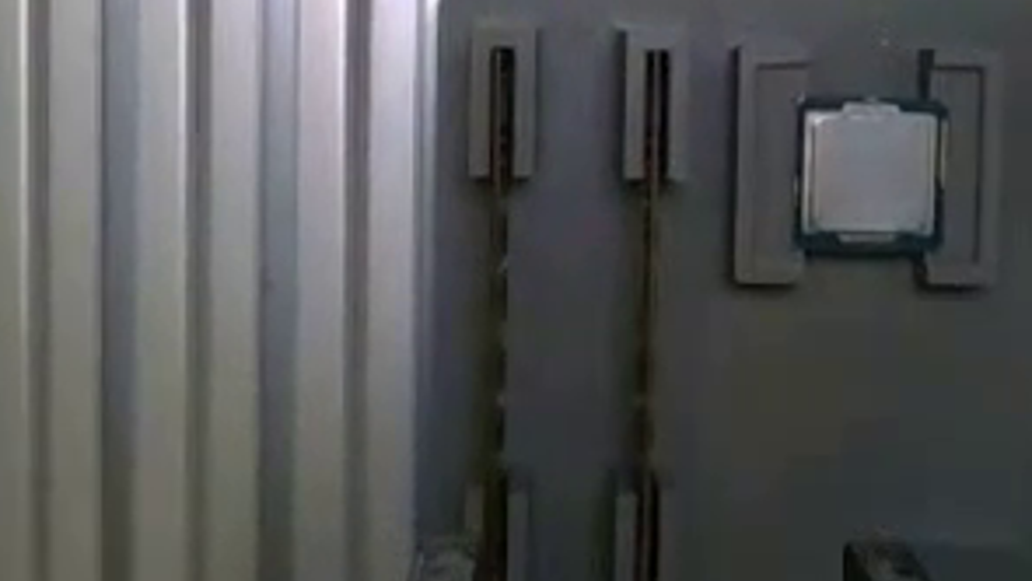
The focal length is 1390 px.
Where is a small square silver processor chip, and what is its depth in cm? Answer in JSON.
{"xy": [869, 166], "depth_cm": 33.3}
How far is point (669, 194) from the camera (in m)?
0.342
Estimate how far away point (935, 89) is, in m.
0.335
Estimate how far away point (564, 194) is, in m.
0.342
